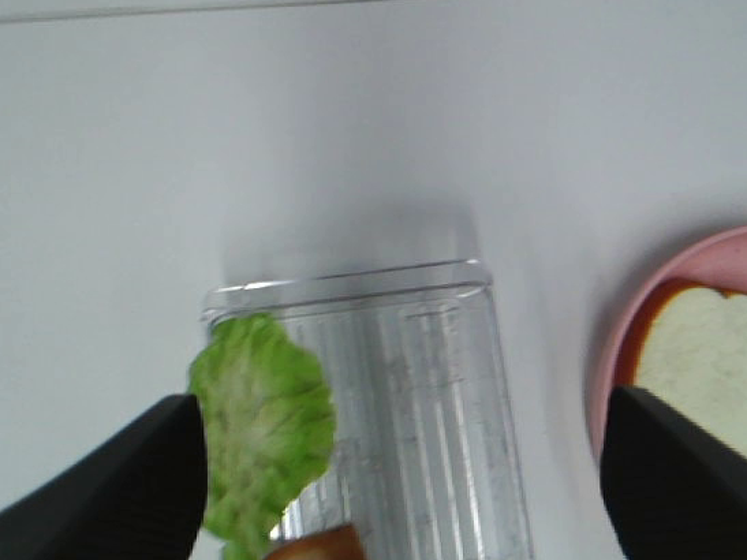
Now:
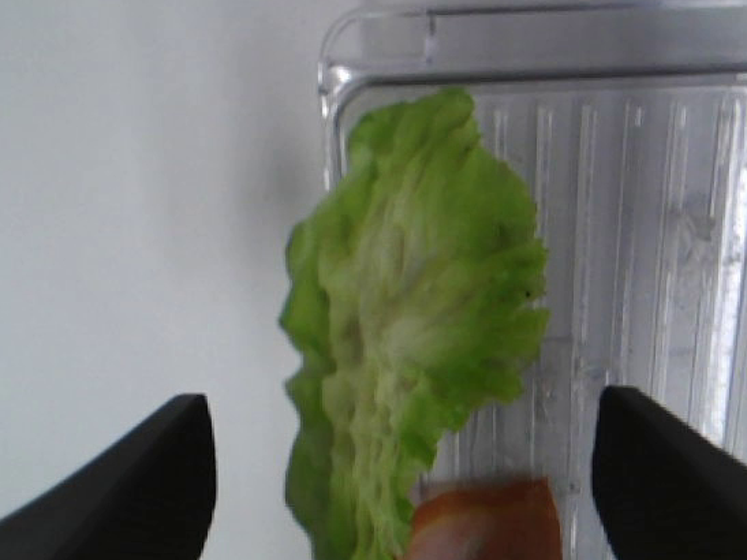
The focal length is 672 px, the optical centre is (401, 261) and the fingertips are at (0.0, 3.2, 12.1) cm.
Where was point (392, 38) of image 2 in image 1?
[232, 297]
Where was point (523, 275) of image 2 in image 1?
[319, 404]
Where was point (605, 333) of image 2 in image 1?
[370, 434]
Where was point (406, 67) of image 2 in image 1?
[240, 307]
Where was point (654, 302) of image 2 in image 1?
[390, 413]
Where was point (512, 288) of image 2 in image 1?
[314, 412]
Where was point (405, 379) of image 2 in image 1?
[260, 462]
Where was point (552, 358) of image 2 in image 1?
[343, 451]
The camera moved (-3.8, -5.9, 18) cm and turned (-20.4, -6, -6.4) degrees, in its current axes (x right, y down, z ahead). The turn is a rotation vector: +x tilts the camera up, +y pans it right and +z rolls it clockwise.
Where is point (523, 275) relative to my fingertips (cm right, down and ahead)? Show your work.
Same point in image 1: (319, 404)
Lens distortion: small
Without the rotation = (319, 404) rotated by (20.4, 6, 6.4) degrees = (389, 156)
Shift in x = 389 - 523 = -134 px
Pixels from centre = 389 - 401 = -12 px
Depth = (focal length · move right - pixels from centre · move ahead) / shift = (672 · (-3.8) - (-12) · 18) / (-134) = (-2553.6 - (-216)) / (-134) = -2337.6 / (-134) = 17.4 cm
Right of the camera = (x - centre x) · depth / focal length = (523 - 401) · 17.4 / 672 = 3.2 cm
Down from the camera = (y - centre y) · depth / focal length = (275 - 261) · 17.4 / 672 = 0.4 cm
Offset = (right, down, depth) - fingertips = (3.2, 0.4, 17.4) - (0.0, 3.2, 12.1) = (3.2, -2.8, 5.3) cm
Would the fingertips close on that exact spot? no
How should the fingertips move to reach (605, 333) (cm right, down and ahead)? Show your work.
Same point in image 1: (370, 434)
Lens distortion: small
Without the rotation = (370, 434) rotated by (20.4, 6, 6.4) degrees = (436, 191)
Shift in x = 436 - 605 = -169 px
Pixels from centre = 436 - 401 = 35 px
Depth = (focal length · move right - pixels from centre · move ahead) / shift = (672 · (-3.8) - 35 · 18) / (-169) = (-2553.6 - 630) / (-169) = -3183.6 / (-169) = 18.8 cm
Right of the camera = (x - centre x) · depth / focal length = (605 - 401) · 18.8 / 672 = 5.7 cm
Down from the camera = (y - centre y) · depth / focal length = (333 - 261) · 18.8 / 672 = 2.0 cm
Offset = (right, down, depth) - fingertips = (5.7, 2.0, 18.8) - (0.0, 3.2, 12.1) = (5.7, -1.2, 6.7) cm
Would the fingertips close on that exact spot? no
